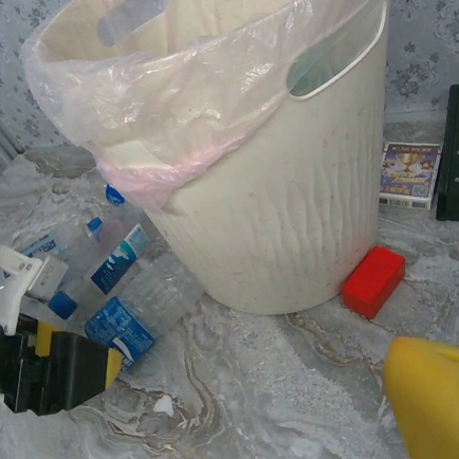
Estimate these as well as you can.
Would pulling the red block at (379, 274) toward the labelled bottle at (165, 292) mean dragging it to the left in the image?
yes
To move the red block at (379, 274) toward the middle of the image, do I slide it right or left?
left
